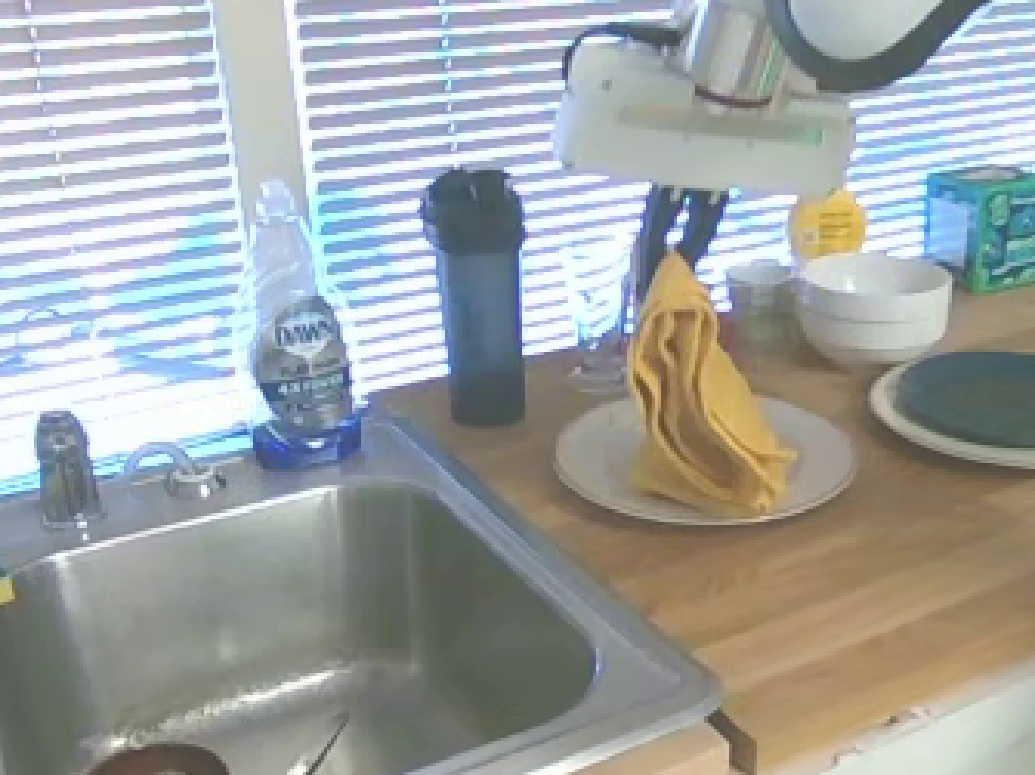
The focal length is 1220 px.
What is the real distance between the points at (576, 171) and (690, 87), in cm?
8.7
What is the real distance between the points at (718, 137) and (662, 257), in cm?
9.4
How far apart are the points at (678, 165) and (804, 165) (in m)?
0.088
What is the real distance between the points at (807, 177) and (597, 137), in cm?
15.2
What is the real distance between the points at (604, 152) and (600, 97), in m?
0.037
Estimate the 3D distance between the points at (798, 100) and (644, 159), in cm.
10.2
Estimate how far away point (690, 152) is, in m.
0.786
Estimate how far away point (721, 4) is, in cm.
71.4
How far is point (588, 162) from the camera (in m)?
0.774
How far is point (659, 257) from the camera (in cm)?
84.1
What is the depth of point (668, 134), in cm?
77.7
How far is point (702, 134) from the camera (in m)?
0.782
